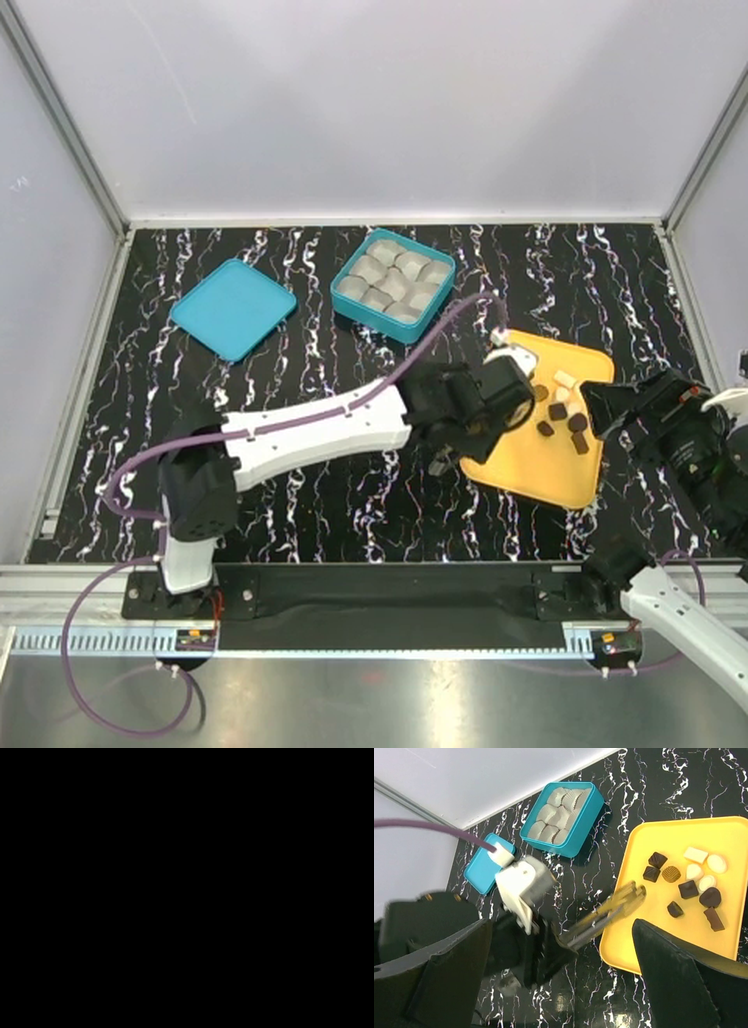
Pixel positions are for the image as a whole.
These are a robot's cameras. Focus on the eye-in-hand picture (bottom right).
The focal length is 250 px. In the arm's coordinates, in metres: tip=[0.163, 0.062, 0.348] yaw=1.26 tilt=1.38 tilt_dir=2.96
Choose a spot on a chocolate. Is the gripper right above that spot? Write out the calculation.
Chocolate: at (688, 890)
Going straight down, the gripper lands at: (682, 982)
Error right in the picture ≈ 0.044 m
Error up in the picture ≈ 0.145 m
Picture right, in the arm's axes = (cos(yaw), sin(yaw)) = (cos(1.26), sin(1.26)) = (0.306, 0.952)
Picture up, in the arm's axes = (-sin(yaw), cos(yaw)) = (-0.952, 0.306)
Move = error right × picture right + error up × picture up = 0.044 × (0.306, 0.952) + 0.145 × (-0.952, 0.306) = (-0.125, 0.086) m
New position = tip + move = (0.163, 0.062) + (-0.125, 0.086) = (0.038, 0.148) m
Distance to move = √((-0.125)² + 0.086²) = 0.152 m
Lined up (within 0.02 m)? 0.152 ≥ 0.02, so no
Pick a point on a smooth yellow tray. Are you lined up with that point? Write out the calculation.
Smooth yellow tray: at (733, 841)
Going straight down, the gripper lands at: (682, 982)
Error right in the picture ≈ 0.131 m
Error up in the picture ≈ 0.222 m
Picture right, in the arm's axes = (cos(yaw), sin(yaw)) = (cos(1.26), sin(1.26)) = (0.306, 0.952)
Picture up, in the arm's axes = (-sin(yaw), cos(yaw)) = (-0.952, 0.306)
Move = error right × picture right + error up × picture up = 0.131 × (0.306, 0.952) + 0.222 × (-0.952, 0.306) = (-0.171, 0.193) m
New position = tip + move = (0.163, 0.062) + (-0.171, 0.193) = (-0.008, 0.255) m
Distance to move = √((-0.171)² + 0.193²) = 0.258 m
Lined up (within 0.02 m)? 0.258 ≥ 0.02, so no
